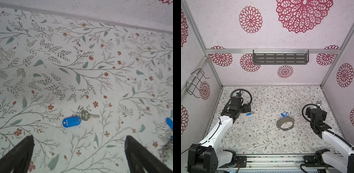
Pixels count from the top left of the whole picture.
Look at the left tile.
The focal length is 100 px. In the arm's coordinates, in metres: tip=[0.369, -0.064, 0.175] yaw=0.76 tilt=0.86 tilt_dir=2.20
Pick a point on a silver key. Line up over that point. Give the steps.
Silver key: at (85, 115)
Where the gripper would land: (68, 132)
Gap right in the picture ≈ 0.048 m
Gap up in the picture ≈ 0.039 m
Picture right, in the arm's axes = (cos(yaw), sin(yaw)) = (cos(0.76), sin(0.76)) = (0.725, 0.689)
Picture up, in the arm's axes = (-sin(yaw), cos(yaw)) = (-0.689, 0.725)
Move = gap right × picture right + gap up × picture up = 0.048 × (0.725, 0.689) + 0.039 × (-0.689, 0.725) = (0.008, 0.061) m
Goal = tip + move = (0.369, -0.064) + (0.008, 0.061) = (0.377, -0.003) m
Distance to move = √(0.008² + 0.061²) = 0.062 m
Lined up to begin with (within 0.02 m)? 0.062 ≥ 0.02, so no
